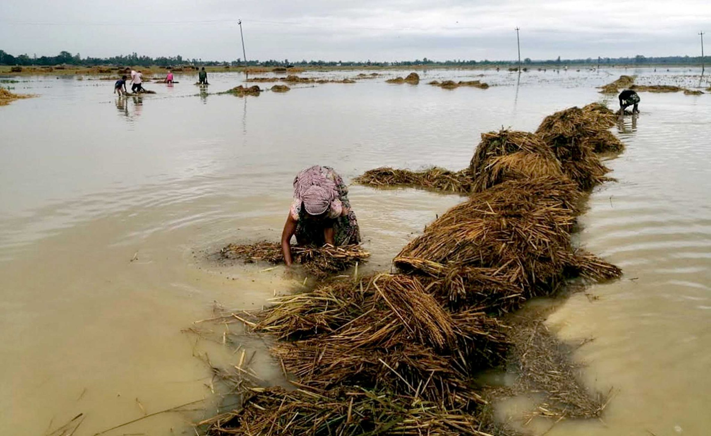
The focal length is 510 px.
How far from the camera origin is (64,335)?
147 inches

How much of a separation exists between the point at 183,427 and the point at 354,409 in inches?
39.7

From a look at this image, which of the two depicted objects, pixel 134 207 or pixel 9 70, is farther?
pixel 9 70

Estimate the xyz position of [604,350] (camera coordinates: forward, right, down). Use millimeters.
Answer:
(3508, 1732, 917)

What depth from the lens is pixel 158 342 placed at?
145 inches

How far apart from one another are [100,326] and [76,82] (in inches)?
1466

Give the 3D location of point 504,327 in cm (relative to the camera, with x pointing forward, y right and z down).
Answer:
(361, 107, 78)

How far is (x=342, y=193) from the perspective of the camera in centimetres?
480

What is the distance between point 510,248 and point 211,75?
55780mm

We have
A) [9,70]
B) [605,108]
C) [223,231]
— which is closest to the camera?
[223,231]

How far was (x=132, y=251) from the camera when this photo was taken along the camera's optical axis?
5.34 m

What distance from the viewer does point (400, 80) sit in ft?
144

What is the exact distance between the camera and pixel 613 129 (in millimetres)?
14109

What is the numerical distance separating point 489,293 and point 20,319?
367 cm

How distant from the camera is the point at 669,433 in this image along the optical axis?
9.02 feet

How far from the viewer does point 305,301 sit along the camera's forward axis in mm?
3846

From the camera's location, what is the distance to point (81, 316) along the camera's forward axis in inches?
158

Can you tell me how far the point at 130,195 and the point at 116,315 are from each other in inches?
146

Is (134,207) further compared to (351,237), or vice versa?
(134,207)

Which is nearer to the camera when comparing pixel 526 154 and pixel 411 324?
pixel 411 324

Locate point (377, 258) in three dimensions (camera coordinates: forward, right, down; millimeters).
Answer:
(5195, 227, 412)

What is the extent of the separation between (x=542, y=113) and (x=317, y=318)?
1657cm

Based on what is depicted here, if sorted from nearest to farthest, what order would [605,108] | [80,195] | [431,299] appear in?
1. [431,299]
2. [80,195]
3. [605,108]
